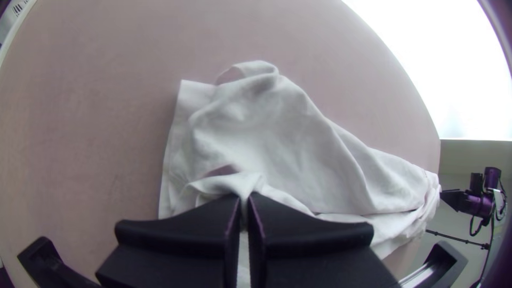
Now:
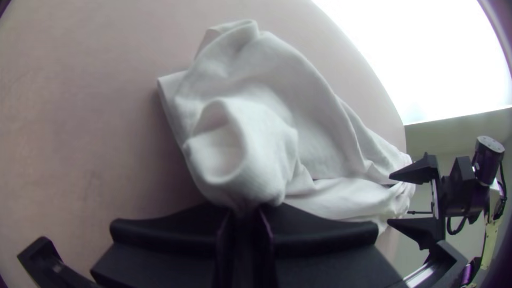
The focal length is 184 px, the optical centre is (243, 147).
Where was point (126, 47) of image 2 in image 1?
[139, 78]
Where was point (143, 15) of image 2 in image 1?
[153, 45]
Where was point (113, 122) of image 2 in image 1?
[131, 142]
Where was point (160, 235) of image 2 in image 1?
on the gripper
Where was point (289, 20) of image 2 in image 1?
[307, 33]
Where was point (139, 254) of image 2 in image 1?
on the gripper
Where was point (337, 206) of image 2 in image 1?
hidden
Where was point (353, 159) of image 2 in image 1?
[353, 185]
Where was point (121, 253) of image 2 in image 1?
on the gripper
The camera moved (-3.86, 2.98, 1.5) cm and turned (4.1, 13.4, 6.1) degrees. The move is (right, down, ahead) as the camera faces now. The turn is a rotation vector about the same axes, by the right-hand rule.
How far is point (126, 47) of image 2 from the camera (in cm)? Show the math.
In image 1: (139, 78)
Lens distortion: too large to triangulate
Estimated depth ≈ 9.1 cm
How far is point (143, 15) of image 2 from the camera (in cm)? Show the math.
In image 1: (153, 45)
Lens distortion: too large to triangulate
Estimated depth ≈ 9.6 cm
